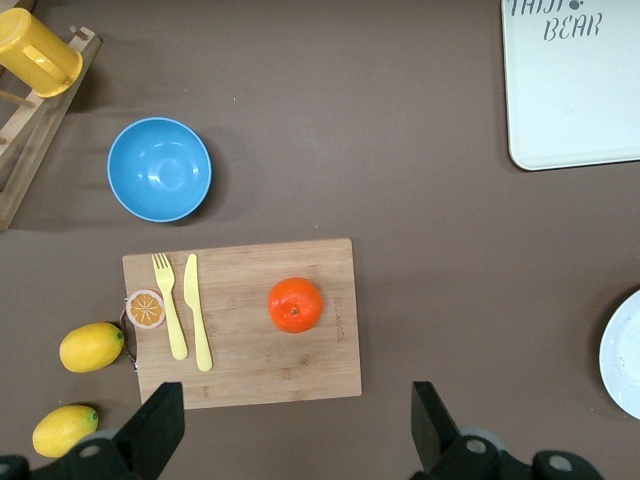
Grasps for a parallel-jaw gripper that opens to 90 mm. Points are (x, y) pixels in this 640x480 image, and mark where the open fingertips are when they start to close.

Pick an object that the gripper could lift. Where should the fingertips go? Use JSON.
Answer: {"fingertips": [[78, 319], [113, 369]]}

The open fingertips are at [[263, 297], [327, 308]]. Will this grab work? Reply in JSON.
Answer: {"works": true}

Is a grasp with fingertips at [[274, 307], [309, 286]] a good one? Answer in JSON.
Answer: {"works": false, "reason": "too_narrow"}

